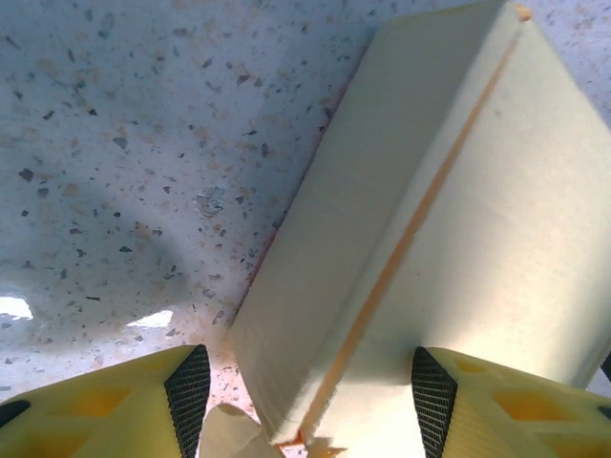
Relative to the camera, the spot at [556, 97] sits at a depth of 84 mm.
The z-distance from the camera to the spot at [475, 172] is 80 mm.
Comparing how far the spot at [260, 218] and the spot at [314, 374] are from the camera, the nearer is the spot at [314, 374].
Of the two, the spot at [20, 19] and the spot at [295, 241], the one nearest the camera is the spot at [20, 19].
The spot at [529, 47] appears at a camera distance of 74 mm.
